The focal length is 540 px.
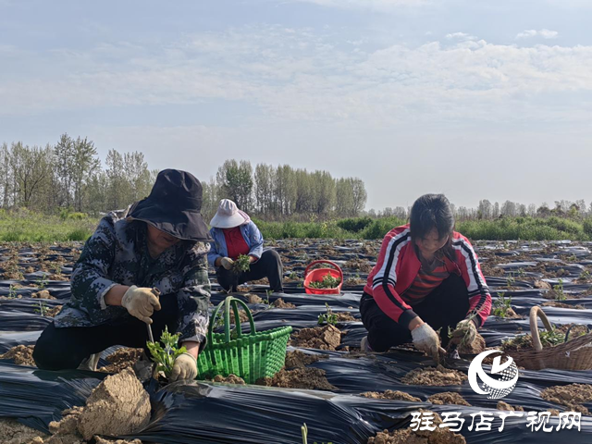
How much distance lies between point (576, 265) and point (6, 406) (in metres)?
7.56

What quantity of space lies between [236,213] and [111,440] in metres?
3.18

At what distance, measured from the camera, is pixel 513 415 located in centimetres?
195

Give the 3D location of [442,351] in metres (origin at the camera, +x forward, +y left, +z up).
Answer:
(2.73, -0.74, -0.66)

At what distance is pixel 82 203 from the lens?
31797mm

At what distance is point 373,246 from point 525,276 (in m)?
4.83

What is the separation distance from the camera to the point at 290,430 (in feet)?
6.23

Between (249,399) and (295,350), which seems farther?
(295,350)

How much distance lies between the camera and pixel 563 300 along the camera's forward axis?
4.98m

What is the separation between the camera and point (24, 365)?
8.43ft

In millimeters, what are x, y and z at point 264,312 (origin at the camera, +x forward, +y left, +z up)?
(4391, 260, -735)

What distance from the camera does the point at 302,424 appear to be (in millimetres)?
1925

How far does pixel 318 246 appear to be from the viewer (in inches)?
460

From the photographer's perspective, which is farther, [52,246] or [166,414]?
[52,246]

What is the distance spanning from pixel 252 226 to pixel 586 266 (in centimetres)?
544

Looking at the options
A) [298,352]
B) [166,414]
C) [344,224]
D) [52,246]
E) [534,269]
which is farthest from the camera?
[344,224]

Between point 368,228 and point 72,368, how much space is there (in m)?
15.1

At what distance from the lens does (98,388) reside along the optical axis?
194 cm

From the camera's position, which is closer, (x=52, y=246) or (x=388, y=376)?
(x=388, y=376)

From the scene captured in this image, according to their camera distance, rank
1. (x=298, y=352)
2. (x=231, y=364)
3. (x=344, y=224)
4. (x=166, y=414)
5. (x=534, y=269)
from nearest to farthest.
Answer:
(x=166, y=414), (x=231, y=364), (x=298, y=352), (x=534, y=269), (x=344, y=224)

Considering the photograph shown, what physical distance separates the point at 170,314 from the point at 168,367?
54 cm

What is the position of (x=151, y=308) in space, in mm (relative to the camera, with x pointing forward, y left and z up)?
(2137, 574, -343)

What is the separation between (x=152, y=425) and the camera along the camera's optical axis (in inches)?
76.8
